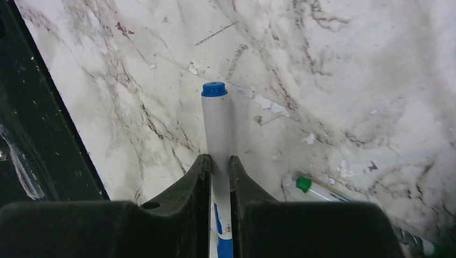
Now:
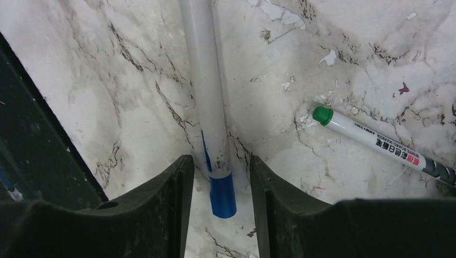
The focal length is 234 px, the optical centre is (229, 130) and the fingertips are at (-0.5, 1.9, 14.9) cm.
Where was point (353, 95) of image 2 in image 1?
[329, 169]
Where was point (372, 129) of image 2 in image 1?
[346, 199]
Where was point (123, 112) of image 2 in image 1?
[145, 168]
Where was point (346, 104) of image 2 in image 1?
[324, 175]
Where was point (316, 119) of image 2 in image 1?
[298, 187]
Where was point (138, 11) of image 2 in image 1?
[163, 97]
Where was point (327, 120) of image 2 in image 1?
[307, 189]
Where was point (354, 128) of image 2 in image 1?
[330, 197]
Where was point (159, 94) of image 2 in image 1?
[174, 157]
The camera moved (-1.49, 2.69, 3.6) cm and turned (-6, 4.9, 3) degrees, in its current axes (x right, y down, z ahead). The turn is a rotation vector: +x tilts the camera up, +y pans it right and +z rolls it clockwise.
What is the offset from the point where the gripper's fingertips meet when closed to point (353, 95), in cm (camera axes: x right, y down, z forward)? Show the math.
Same point in image 1: (329, 169)
Lens distortion: small
With the camera's turn undone = (329, 169) rotated by (6, -4.9, -3) degrees = (306, 139)
Shift in x = 306 - 353 = -47 px
Pixels from centre = 306 - 229 = 77 px
Depth = (focal length * move right - pixels from centre * move ahead) / shift = (234 * (-1.49) - 77 * 3.6) / (-47) = (-348.66 - 277.2) / (-47) = -625.86 / (-47) = 13.3 cm
Right of the camera = (x - centre x) * depth / focal length = (353 - 229) * 13.3 / 234 = 7.0 cm
Down from the camera = (y - centre y) * depth / focal length = (95 - 130) * 13.3 / 234 = -2.0 cm
From the fingertips = (right, down, depth) - fingertips = (7.0, -2.0, 13.3) - (-0.5, 1.9, 14.9) = (7.5, -3.9, -1.6) cm
Between the fingers? no
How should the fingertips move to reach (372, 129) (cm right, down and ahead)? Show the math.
Same point in image 1: (346, 199)
Lens distortion: small
With the camera's turn undone = (346, 199) rotated by (6, -4.9, -3) degrees = (322, 166)
Shift in x = 322 - 372 = -50 px
Pixels from centre = 322 - 229 = 93 px
Depth = (focal length * move right - pixels from centre * move ahead) / shift = (234 * (-1.49) - 93 * 3.6) / (-50) = (-348.66 - 334.8) / (-50) = -683.46 / (-50) = 13.7 cm
Right of the camera = (x - centre x) * depth / focal length = (372 - 229) * 13.7 / 234 = 8.4 cm
Down from the camera = (y - centre y) * depth / focal length = (129 - 130) * 13.7 / 234 = -0.1 cm
From the fingertips = (right, down, depth) - fingertips = (8.4, -0.1, 13.7) - (-0.5, 1.9, 14.9) = (8.9, -2.0, -1.2) cm
Between the fingers? no
